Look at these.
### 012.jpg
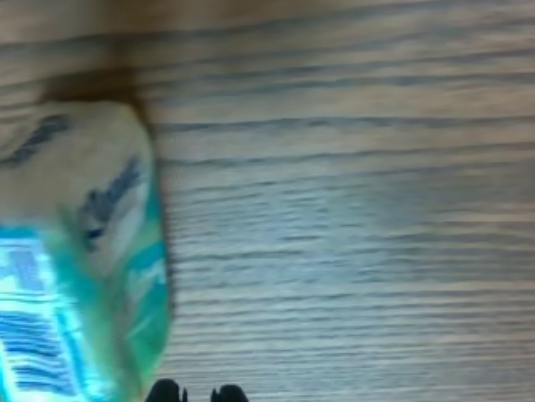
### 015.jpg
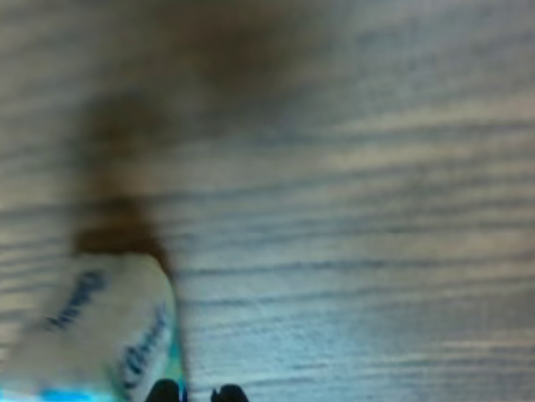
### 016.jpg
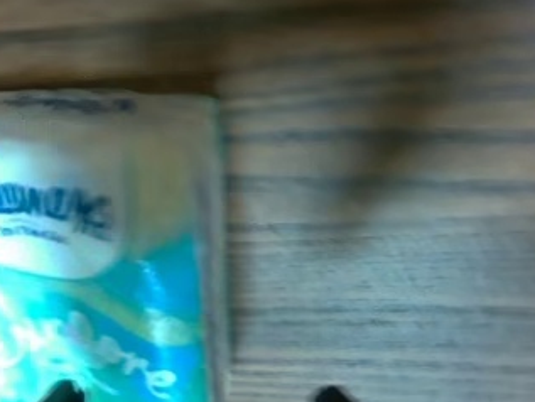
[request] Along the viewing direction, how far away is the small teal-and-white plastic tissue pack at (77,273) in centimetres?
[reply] About 9.0 centimeters
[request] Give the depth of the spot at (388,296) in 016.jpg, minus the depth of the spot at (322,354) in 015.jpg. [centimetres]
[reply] -4.2 centimeters
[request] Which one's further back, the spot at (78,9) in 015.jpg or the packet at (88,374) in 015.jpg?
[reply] The spot at (78,9) in 015.jpg
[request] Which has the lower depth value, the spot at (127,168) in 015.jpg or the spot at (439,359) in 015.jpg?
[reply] The spot at (127,168) in 015.jpg
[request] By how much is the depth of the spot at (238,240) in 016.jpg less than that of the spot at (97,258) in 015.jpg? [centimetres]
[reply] 2.1 centimeters
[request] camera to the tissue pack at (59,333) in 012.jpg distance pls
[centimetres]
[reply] About 9.5 centimeters
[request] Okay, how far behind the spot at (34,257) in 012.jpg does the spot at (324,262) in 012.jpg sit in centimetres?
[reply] About 6.8 centimeters
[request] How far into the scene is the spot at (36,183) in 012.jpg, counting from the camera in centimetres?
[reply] About 9.0 centimeters
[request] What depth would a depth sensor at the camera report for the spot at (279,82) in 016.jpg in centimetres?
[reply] About 9.5 centimeters
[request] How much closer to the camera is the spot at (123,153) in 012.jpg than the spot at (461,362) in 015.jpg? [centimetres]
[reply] 4.9 centimeters
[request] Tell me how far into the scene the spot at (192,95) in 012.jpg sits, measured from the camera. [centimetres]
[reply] About 12.7 centimeters
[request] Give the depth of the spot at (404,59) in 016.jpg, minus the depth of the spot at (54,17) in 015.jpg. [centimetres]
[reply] -2.8 centimeters
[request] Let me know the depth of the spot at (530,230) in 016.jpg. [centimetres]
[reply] About 10.4 centimeters
